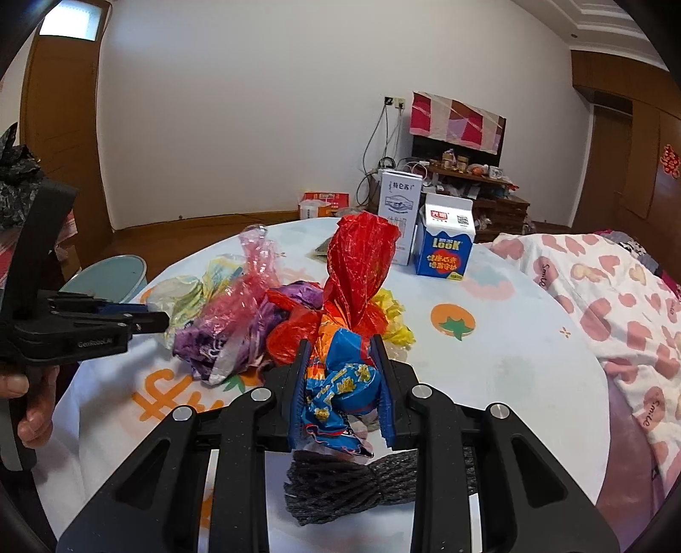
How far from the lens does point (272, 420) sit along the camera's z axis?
68 mm

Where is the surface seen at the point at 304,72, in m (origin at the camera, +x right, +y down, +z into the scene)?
(-0.242, -1.518, 1.481)

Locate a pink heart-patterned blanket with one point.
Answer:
(617, 306)

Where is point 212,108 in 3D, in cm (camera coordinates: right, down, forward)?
(-93.1, -127.6, 149.6)

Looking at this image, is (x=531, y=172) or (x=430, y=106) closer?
(x=430, y=106)

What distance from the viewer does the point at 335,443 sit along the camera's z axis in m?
0.086

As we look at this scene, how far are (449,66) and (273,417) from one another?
2544mm

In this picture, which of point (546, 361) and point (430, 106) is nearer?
point (546, 361)

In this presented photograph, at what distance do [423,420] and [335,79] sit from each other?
212.7 cm

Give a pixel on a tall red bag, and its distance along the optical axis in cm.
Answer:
(360, 264), 14.4 cm

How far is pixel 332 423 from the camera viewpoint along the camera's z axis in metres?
0.087

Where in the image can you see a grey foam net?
(341, 485)

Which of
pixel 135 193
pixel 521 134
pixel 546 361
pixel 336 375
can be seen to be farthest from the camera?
pixel 521 134

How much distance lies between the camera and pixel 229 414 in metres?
0.065

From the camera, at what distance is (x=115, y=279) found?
14.99 inches

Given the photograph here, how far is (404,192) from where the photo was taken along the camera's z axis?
1.063ft

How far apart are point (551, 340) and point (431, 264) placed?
0.643 feet

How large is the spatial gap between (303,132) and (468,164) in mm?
1386

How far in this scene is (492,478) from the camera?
44 mm

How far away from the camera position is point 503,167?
2104mm
